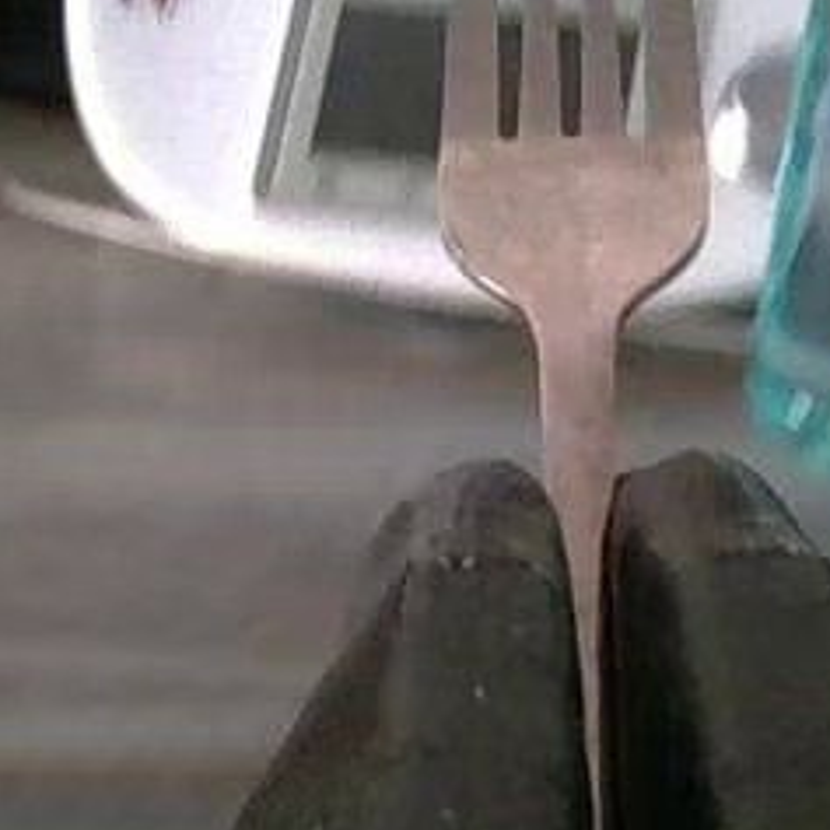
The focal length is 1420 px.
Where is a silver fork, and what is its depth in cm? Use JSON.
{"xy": [569, 225], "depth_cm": 11.9}
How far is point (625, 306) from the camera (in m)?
0.114
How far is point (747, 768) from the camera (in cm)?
6.3
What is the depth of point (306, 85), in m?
0.411
